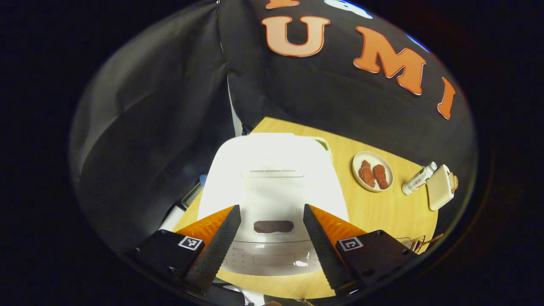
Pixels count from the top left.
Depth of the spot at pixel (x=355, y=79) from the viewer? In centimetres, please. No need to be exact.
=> 40 centimetres
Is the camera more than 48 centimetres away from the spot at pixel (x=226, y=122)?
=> Yes
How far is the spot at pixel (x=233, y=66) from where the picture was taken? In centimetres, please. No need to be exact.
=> 64 centimetres
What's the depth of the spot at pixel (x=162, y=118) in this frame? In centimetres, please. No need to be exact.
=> 46 centimetres
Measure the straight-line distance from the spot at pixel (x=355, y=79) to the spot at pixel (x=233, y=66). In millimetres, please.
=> 673 millimetres
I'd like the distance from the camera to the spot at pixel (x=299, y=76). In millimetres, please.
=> 537 millimetres
